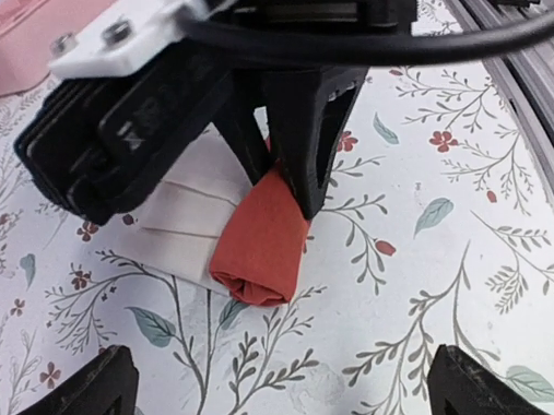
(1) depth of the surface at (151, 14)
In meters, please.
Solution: 0.067m
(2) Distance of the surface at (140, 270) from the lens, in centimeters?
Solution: 19.0cm
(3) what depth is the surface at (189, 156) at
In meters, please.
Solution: 0.238m
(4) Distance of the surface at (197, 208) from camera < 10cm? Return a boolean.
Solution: false
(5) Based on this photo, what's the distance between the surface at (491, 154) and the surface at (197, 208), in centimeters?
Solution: 17.9cm
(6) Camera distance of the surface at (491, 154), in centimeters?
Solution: 19.9cm
